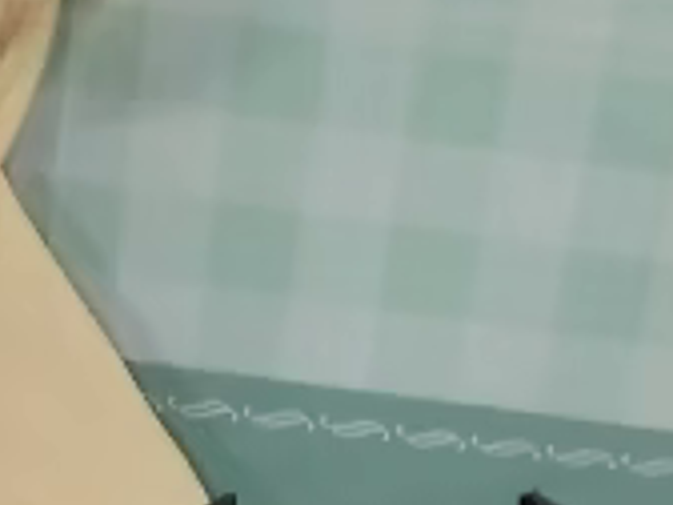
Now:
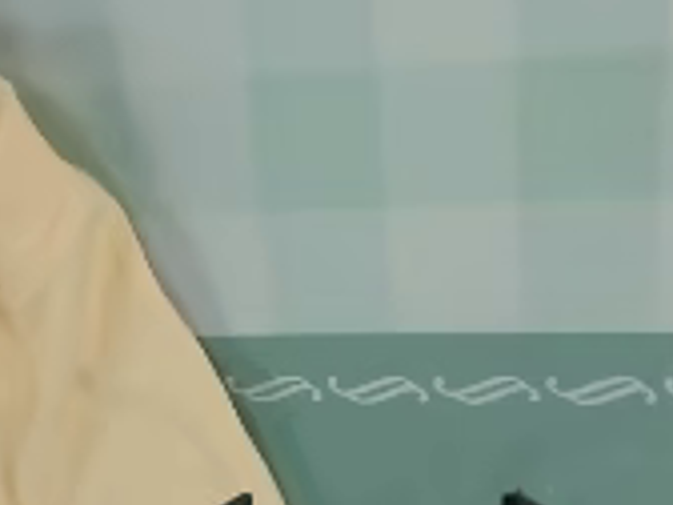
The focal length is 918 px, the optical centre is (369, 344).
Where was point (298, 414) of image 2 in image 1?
[367, 453]
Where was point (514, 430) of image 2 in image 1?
[517, 481]
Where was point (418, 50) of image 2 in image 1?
[507, 225]
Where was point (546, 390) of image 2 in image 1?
[543, 456]
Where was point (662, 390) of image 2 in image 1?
[619, 462]
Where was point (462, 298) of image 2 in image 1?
[501, 386]
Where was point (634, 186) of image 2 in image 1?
[621, 332]
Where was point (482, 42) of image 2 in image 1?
[547, 229]
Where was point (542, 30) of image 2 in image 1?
[584, 229]
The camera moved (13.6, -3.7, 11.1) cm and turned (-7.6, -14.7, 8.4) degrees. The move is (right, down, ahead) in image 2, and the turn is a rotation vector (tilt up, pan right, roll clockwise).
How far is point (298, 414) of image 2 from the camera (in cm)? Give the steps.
In image 1: (367, 453)
Lens distortion: small
With the camera's turn undone = (367, 453) rotated by (7.6, 14.7, -8.4) degrees = (614, 314)
Parallax in x = 614 - 298 = 316 px
Pixels from centre = 614 - 369 = 245 px
Depth = (focal length · move right - pixels from centre · move ahead) / parallax = (918 · 13.6 - 245 · 11.1) / 316 = (12484.8 - 2719.5) / 316 = 9765.3 / 316 = 30.9 cm
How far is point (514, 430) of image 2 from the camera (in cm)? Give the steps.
In image 1: (517, 481)
Lens distortion: small
With the camera's turn undone = (517, 481) rotated by (7.6, 14.7, -8.4) degrees = (783, 321)
Parallax in x = 783 - 514 = 269 px
Pixels from centre = 783 - 369 = 414 px
Depth = (focal length · move right - pixels from centre · move ahead) / parallax = (918 · 13.6 - 414 · 11.1) / 269 = (12484.8 - 4595.4) / 269 = 7889.4 / 269 = 29.3 cm
